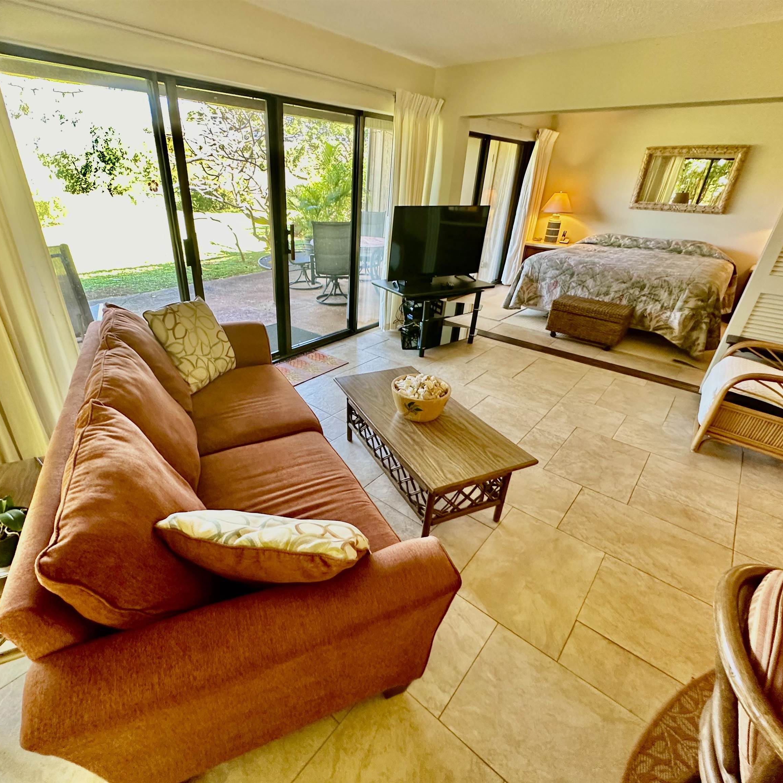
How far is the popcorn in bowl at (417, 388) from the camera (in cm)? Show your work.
Endpoints: (392, 386), (450, 386)
Real size ≈ 27.1 cm
Apparent size = 450 - 392 = 58 px
Focal length ≈ 390 px
Distance = focal length · real size / apparent size = 390 · 27.1 / 58 = 182.2 cm
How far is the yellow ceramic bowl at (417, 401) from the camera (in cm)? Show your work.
Endpoints: (391, 389), (451, 389)
Real size ≈ 28.1 cm
Apparent size = 451 - 391 = 60 px
Distance = focal length · real size / apparent size = 390 · 28.1 / 60 = 182.7 cm
